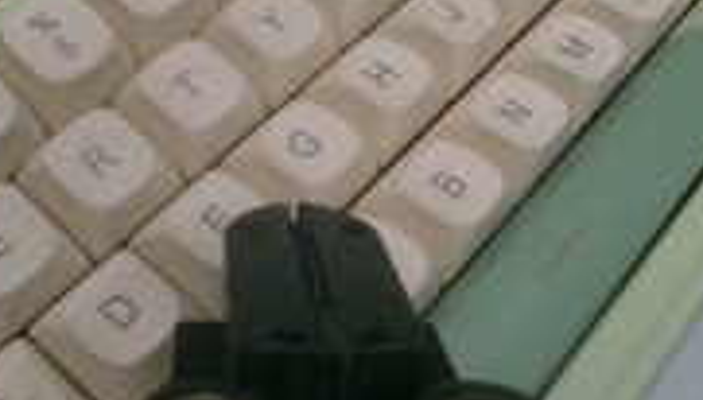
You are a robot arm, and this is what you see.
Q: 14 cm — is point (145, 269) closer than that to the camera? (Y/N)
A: Y
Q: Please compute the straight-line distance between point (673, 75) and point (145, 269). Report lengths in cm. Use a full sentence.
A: The vector from point (673, 75) to point (145, 269) has a length of 9 cm.
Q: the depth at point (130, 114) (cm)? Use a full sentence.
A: Point (130, 114) has a depth from the camera of 12 cm.
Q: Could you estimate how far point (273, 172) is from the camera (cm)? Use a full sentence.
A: Point (273, 172) is at a depth of 12 cm.
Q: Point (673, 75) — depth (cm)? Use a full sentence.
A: The range from the camera to point (673, 75) is 15 cm.
